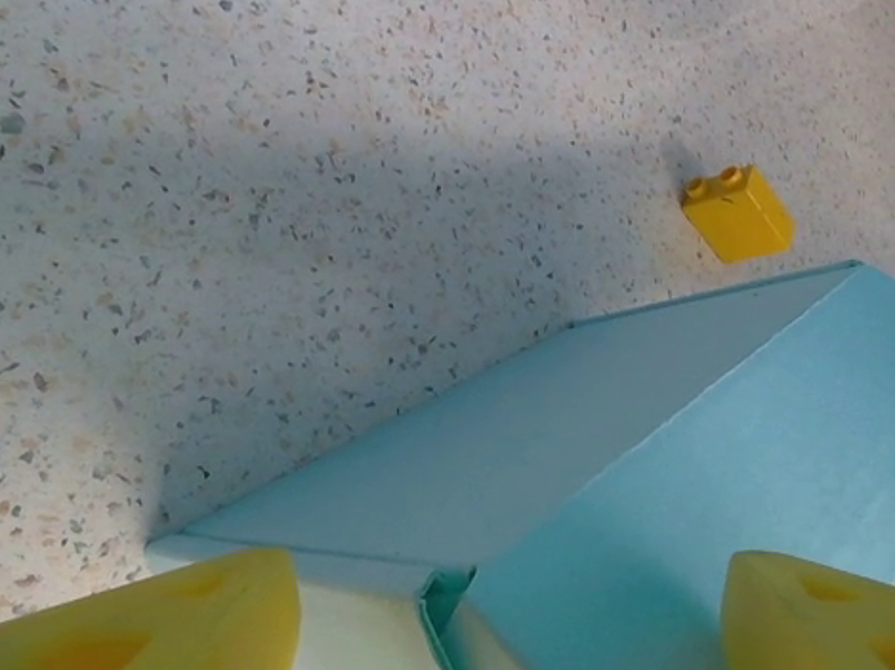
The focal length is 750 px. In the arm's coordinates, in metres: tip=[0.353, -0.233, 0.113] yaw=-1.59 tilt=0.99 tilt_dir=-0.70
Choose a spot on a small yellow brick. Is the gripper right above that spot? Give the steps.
Small yellow brick: at (739, 214)
Where the gripper would land: (508, 588)
Gap right in the picture ≈ 0.205 m
Gap up in the picture ≈ 0.126 m
Picture right, in the arm's axes = (cos(yaw), sin(yaw)) = (cos(-1.59), sin(-1.59)) = (-0.019, -1.000)
Picture up, in the arm's axes = (-sin(yaw), cos(yaw)) = (1.000, -0.019)
Move = gap right × picture right + gap up × picture up = 0.205 × (-0.019, -1.000) + 0.126 × (1.000, -0.019) = (0.122, -0.207) m
Target = tip + move = (0.353, -0.233) + (0.122, -0.207) = (0.475, -0.440) m
Length of the move = √(0.122² + (-0.207)²) = 0.240 m
Lined up (within 0.02 m)? 0.240 ≥ 0.02, so no
